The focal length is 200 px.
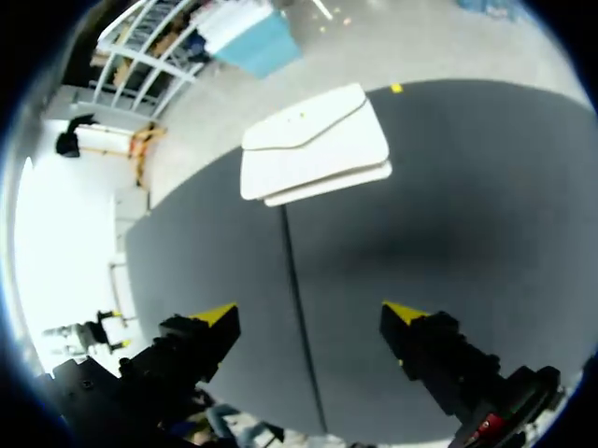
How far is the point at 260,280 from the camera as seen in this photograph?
13.09 inches

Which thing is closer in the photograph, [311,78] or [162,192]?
[311,78]

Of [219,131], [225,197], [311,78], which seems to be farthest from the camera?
[219,131]

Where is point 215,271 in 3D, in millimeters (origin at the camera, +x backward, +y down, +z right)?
(-387, 84, -199)

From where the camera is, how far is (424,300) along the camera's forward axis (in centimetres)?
21.8

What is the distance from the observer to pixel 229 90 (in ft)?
4.905

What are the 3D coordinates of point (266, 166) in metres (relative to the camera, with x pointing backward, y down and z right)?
(-0.248, -0.086, -0.055)

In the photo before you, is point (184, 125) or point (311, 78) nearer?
point (311, 78)

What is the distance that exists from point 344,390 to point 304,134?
404 mm

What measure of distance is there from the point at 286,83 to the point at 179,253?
142.0 centimetres

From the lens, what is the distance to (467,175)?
0.191 m

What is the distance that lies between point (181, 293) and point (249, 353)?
27.7 cm

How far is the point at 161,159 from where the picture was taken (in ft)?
6.953

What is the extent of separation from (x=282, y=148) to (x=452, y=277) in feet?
0.909

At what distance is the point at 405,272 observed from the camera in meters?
0.231

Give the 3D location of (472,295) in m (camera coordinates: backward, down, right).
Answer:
(-0.187, 0.085, 0.218)

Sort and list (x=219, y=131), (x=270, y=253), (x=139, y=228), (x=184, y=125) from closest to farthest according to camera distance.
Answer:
(x=270, y=253)
(x=139, y=228)
(x=219, y=131)
(x=184, y=125)

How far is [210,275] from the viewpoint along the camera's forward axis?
0.396 meters

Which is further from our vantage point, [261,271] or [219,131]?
[219,131]

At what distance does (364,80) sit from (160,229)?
1.359m

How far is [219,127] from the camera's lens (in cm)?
151.7

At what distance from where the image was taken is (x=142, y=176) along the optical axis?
2334mm

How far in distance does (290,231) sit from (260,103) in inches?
58.03
